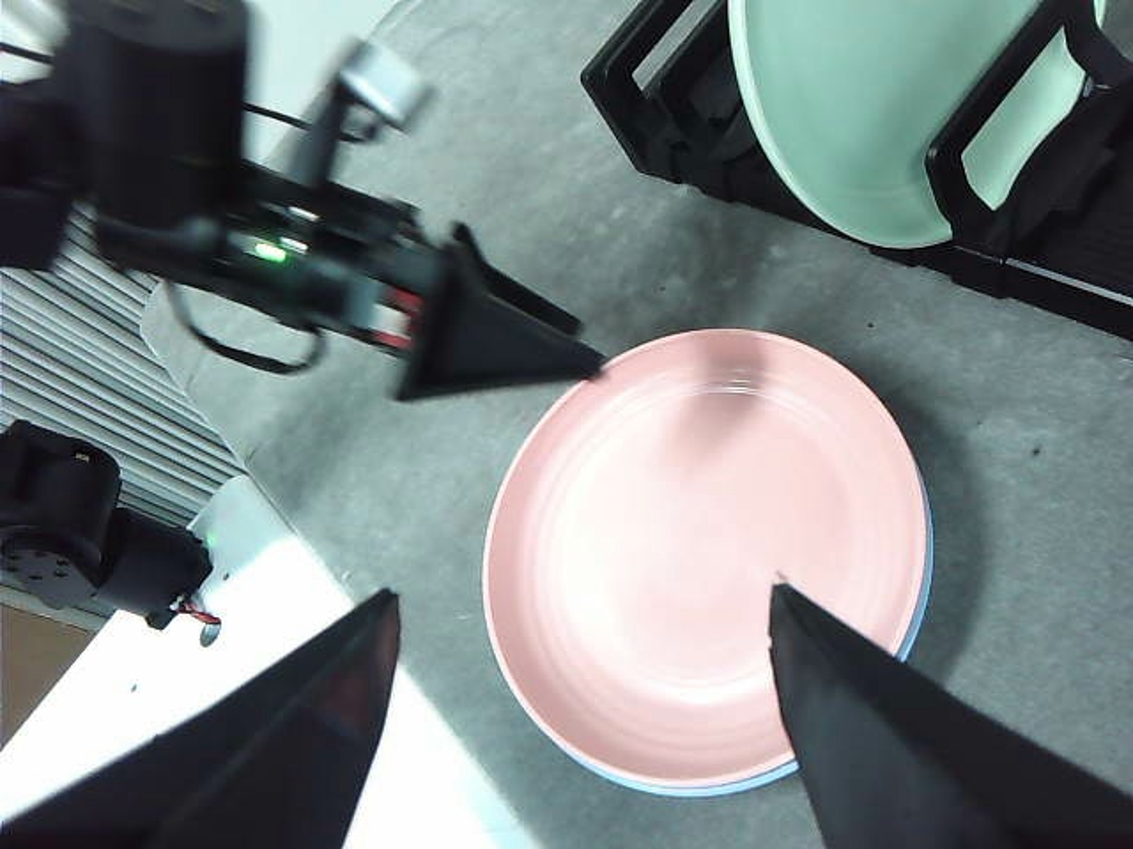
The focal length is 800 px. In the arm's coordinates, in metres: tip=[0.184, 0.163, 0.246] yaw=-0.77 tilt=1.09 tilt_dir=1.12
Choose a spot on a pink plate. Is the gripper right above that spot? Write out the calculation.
Pink plate: at (726, 464)
Where the gripper would land: (915, 835)
Gap right in the image ≈ -0.045 m
Gap up in the image ≈ 0.158 m
Image right, in the arm's axes = (cos(yaw), sin(yaw)) = (cos(-0.77), sin(-0.77)) = (0.718, -0.696)
Image up, in the arm's axes = (-sin(yaw), cos(yaw)) = (0.696, 0.718)
Move = gap right × image right + gap up × image up = -0.045 × (0.718, -0.696) + 0.158 × (0.696, 0.718) = (0.078, 0.145) m
Target = tip + move = (0.184, 0.163) + (0.078, 0.145) = (0.262, 0.308) m
Distance to move = √(0.078² + 0.145²) = 0.165 m
Lined up (within 0.02 m)? 0.165 ≥ 0.02, so no
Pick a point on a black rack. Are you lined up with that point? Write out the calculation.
Black rack: at (1052, 248)
Where the gripper would land: (915, 835)
Gap right in the image ≈ 0.112 m
Gap up in the image ≈ 0.213 m
Image right, in the arm's axes = (cos(yaw), sin(yaw)) = (cos(-0.77), sin(-0.77)) = (0.718, -0.696)
Image up, in the arm's axes = (-sin(yaw), cos(yaw)) = (0.696, 0.718)
Move = gap right × image right + gap up × image up = 0.112 × (0.718, -0.696) + 0.213 × (0.696, 0.718) = (0.229, 0.075) m
Target = tip + move = (0.184, 0.163) + (0.229, 0.075) = (0.413, 0.238) m
Distance to move = √(0.229² + 0.075²) = 0.241 m
Lined up (within 0.02 m)? 0.241 ≥ 0.02, so no
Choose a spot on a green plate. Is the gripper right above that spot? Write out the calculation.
Green plate: at (852, 84)
Where the gripper would land: (915, 835)
Gap right in the image ≈ 0.060 m, ignoring height (the point only appears left of the landing spot because of the viewpoint)
Gap up in the image ≈ 0.257 m
Image right, in the arm's axes = (cos(yaw), sin(yaw)) = (cos(-0.77), sin(-0.77)) = (0.718, -0.696)
Image up, in the arm's axes = (-sin(yaw), cos(yaw)) = (0.696, 0.718)
Move = gap right × image right + gap up × image up = 0.060 × (0.718, -0.696) + 0.257 × (0.696, 0.718) = (0.222, 0.143) m
Target = tip + move = (0.184, 0.163) + (0.222, 0.143) = (0.406, 0.306) m
Distance to move = √(0.222² + 0.143²) = 0.264 m
Lined up (within 0.02 m)? 0.264 ≥ 0.02, so no
